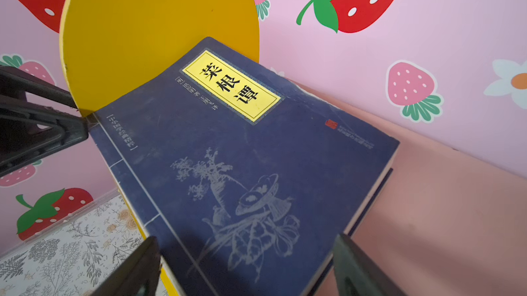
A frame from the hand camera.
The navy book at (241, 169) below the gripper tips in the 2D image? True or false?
false

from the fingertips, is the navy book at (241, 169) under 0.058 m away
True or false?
true

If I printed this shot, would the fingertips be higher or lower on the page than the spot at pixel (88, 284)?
higher

